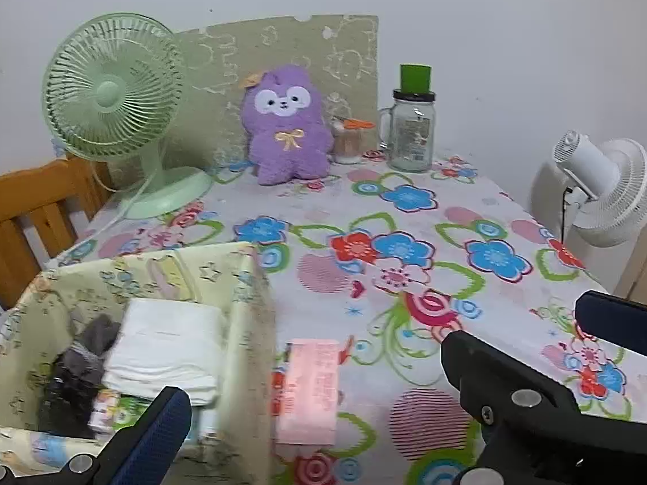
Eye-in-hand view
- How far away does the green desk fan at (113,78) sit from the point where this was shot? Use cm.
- About 31.7 cm from the camera.
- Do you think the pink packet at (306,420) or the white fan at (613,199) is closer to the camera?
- I'd say the pink packet.
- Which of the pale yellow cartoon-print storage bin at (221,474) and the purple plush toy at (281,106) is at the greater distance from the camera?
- I'd go with the purple plush toy.
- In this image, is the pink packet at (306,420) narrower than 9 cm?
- Yes
